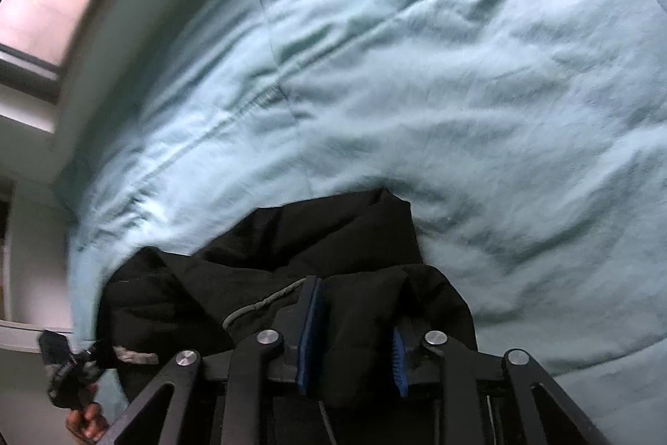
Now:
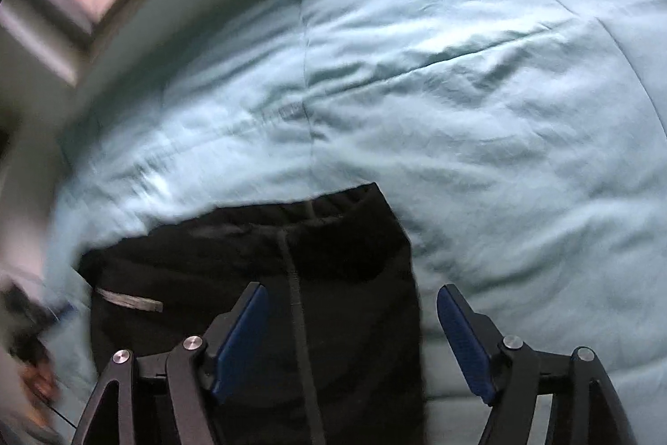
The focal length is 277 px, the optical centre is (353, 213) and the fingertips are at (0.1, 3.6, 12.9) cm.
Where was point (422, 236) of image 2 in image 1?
[447, 206]
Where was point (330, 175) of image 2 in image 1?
[323, 156]
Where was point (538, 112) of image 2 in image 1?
[548, 35]
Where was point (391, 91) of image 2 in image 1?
[371, 46]
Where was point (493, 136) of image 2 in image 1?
[505, 71]
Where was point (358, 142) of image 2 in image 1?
[347, 110]
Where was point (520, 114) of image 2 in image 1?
[528, 40]
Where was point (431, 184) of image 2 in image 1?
[444, 142]
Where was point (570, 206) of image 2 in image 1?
[610, 140]
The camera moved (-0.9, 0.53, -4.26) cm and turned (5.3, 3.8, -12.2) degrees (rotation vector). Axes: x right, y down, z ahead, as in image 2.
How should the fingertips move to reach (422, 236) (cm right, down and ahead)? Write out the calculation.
Same point in image 1: (447, 206)
Lens distortion: small
Corrected for the turn = (447, 206) rotated by (-5.3, -3.8, 12.2) degrees = (424, 249)
Disparity in y = 249 - 236 = 13 px
Pixels from centre = 249 - 213 = 36 px
Depth = (focal length · move down - pixels from centre · move ahead) / disparity = (277 · 0.53 - 36 · (-4.26)) / 13 = (146.81 - (-153.36)) / 13 = 300.17 / 13 = 23.1 cm
Right of the camera ≈ 5.9 cm
Down from the camera ≈ 2.0 cm
Offset = (right, down, depth) - fingertips = (5.9, 2.0, 23.1) - (0.1, 3.6, 12.9) = (5.8, -1.6, 10.2) cm
If I closed now, would that point be between the fingertips? no
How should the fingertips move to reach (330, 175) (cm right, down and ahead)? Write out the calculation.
Same point in image 1: (323, 156)
Lens distortion: small
Corrected for the turn = (323, 156) rotated by (-5.3, -3.8, 12.2) degrees = (315, 175)
Disparity in x = 315 - 330 = -15 px
Pixels from centre = 315 - 353 = -38 px
Depth = (focal length · move right - pixels from centre · move ahead) / disparity = (277 · (-0.9) - (-38) · (-4.26)) / (-15) = (-249.3 - 161.88) / (-15) = -411.18 / (-15) = 27.4 cm
Right of the camera = (x - centre x) · depth / focal length = (330 - 353) · 27.4 / 277 = -2.3 cm
Down from the camera = (y - centre y) · depth / focal length = (175 - 213) · 27.4 / 277 = -3.8 cm
Offset = (right, down, depth) - fingertips = (-2.3, -3.8, 27.4) - (0.1, 3.6, 12.9) = (-2.4, -7.4, 14.5) cm
If I closed now, would that point be between the fingertips? no
